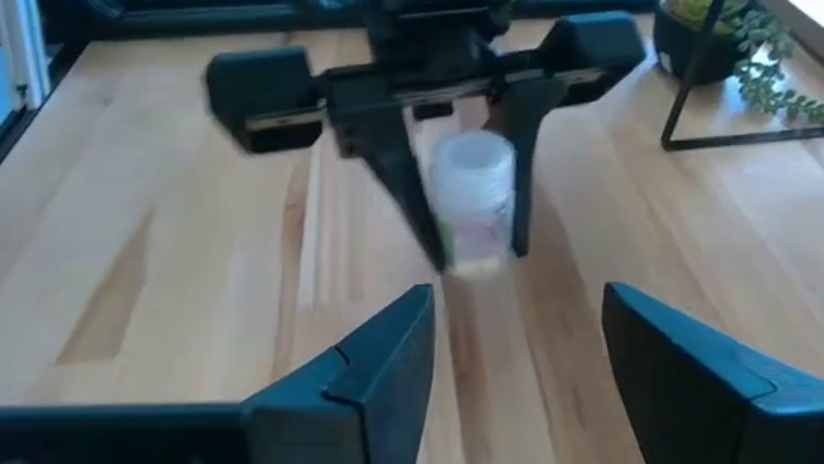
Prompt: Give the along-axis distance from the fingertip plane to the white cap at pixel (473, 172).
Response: The white cap at pixel (473, 172) is 0.079 m ahead.

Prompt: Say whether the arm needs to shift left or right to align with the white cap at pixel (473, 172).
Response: Easy: left.

